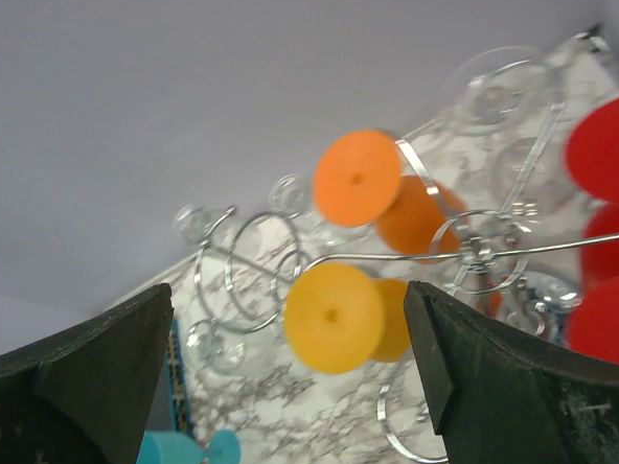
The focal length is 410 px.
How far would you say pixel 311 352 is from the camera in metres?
0.282

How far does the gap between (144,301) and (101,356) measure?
29 mm

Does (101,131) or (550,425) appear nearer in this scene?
(550,425)

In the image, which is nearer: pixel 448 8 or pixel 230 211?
pixel 230 211

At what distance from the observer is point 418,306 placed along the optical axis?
13.7 cm

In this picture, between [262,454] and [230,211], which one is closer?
[230,211]

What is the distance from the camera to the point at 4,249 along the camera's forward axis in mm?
749

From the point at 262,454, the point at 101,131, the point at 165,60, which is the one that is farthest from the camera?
the point at 262,454

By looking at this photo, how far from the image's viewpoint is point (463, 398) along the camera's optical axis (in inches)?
3.88

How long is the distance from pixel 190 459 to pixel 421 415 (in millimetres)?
343

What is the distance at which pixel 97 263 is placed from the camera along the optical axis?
0.861m

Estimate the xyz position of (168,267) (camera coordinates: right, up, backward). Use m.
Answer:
(-0.321, -0.080, -0.929)

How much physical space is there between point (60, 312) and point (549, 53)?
1.127 metres

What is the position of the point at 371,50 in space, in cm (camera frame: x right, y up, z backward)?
(8.5, 24.7, -56.2)

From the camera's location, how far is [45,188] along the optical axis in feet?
2.124

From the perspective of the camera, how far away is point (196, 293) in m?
0.853

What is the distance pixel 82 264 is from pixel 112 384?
0.863m

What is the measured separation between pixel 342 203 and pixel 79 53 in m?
0.392

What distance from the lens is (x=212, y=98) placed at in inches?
22.66

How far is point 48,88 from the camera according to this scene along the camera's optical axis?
1.660 feet

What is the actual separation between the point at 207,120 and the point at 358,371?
435 mm

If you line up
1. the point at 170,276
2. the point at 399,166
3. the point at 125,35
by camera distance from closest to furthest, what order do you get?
the point at 399,166, the point at 125,35, the point at 170,276

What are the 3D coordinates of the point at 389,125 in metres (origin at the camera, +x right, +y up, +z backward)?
(0.135, 0.179, -0.695)
